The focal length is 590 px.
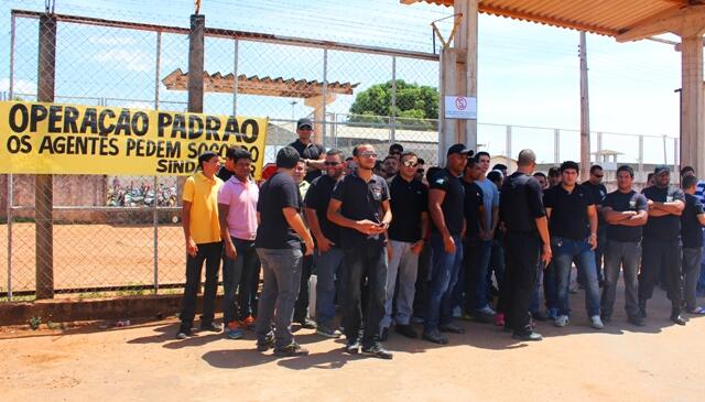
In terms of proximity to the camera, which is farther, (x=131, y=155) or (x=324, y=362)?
(x=131, y=155)

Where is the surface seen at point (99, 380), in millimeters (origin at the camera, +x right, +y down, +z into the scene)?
(-2030, 1441, 4746)

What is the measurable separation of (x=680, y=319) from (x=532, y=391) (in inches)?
139

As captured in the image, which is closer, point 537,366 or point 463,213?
point 537,366

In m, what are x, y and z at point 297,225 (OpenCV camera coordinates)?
(-0.49, 0.22, 5.29)

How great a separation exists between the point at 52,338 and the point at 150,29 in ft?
11.4

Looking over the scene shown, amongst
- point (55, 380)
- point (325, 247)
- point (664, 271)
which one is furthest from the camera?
point (664, 271)

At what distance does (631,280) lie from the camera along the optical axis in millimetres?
7160

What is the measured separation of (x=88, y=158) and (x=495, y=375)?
465 centimetres

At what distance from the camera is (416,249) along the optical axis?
5.99 m

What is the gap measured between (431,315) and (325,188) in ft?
5.59

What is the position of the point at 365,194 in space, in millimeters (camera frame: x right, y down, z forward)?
(118, -62, 5504)

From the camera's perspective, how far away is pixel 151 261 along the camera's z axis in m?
11.9

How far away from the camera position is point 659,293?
29.9ft

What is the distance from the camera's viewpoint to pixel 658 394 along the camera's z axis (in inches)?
184

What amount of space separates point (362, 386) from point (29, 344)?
11.1 ft

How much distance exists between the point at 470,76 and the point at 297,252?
12.5 ft

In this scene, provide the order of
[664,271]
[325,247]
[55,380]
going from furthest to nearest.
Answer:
1. [664,271]
2. [325,247]
3. [55,380]

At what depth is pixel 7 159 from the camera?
603 cm

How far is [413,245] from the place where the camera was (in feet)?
19.7

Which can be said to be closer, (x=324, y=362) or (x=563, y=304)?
(x=324, y=362)

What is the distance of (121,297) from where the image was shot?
6629mm

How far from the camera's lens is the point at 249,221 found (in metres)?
6.09
